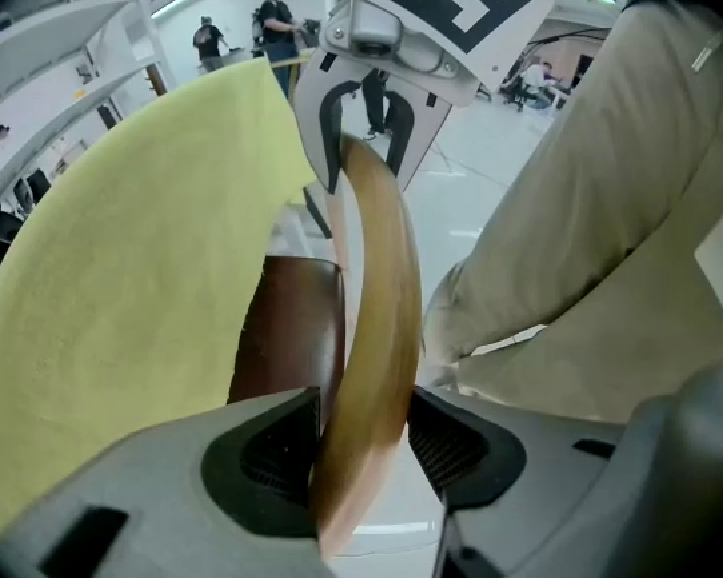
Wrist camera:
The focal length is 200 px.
Which one's further back, pixel (x=387, y=275) or pixel (x=380, y=140)?
It's pixel (x=380, y=140).
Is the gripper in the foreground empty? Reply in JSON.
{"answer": "no"}
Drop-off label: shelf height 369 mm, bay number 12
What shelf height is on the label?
The shelf height is 369 mm.
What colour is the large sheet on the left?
Pale yellow
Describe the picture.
Two grippers hold a curved wooden piece beside a yellow cloth-like sheet and a person in khaki trousers, with people working in a bright room behind.
